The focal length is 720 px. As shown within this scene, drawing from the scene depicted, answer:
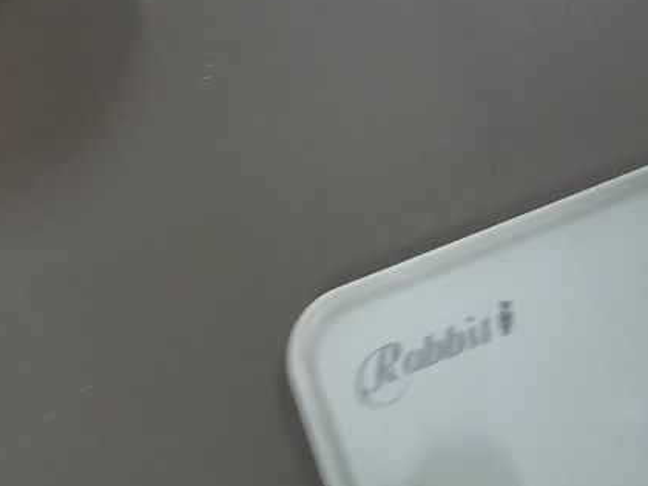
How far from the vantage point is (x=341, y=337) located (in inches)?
14.66

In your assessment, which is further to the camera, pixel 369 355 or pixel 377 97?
pixel 377 97

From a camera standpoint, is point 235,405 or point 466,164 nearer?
point 235,405

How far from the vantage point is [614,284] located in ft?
1.25

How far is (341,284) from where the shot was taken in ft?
1.26

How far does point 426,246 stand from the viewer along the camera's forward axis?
1.276 ft

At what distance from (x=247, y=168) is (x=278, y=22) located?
0.09 meters

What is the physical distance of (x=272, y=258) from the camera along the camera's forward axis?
38.7cm

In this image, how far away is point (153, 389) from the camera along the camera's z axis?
374mm

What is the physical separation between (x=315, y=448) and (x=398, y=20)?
24.2 centimetres

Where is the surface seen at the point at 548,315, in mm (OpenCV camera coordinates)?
(116, 38, 380)

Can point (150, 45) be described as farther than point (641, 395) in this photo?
Yes

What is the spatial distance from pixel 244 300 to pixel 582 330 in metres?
0.18

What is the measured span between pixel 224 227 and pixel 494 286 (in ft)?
0.48

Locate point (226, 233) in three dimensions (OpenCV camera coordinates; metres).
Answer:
(-0.054, -0.005, 0.390)

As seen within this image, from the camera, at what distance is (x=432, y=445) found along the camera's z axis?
0.36m

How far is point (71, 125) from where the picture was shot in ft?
1.31

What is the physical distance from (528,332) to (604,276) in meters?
0.05

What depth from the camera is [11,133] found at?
0.40 meters

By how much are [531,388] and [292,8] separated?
0.25m

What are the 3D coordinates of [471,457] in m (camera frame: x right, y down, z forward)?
(0.073, 0.107, 0.362)
